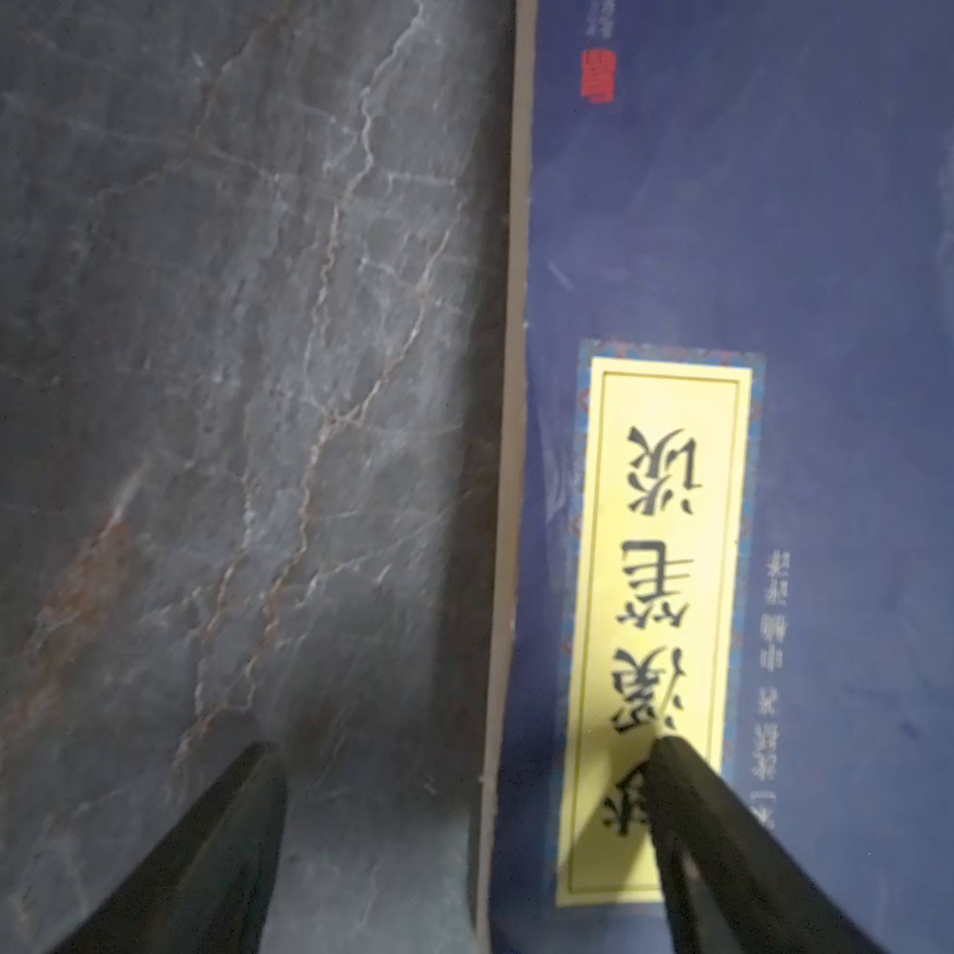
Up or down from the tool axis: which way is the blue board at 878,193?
Move up.
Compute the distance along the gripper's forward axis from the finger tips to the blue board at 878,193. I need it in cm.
4.2 centimetres.
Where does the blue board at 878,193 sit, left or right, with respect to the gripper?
For the blue board at 878,193, it's right.
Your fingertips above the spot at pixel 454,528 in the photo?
No.
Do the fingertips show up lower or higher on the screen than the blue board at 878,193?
In the picture, the fingertips appear lower than the blue board at 878,193.
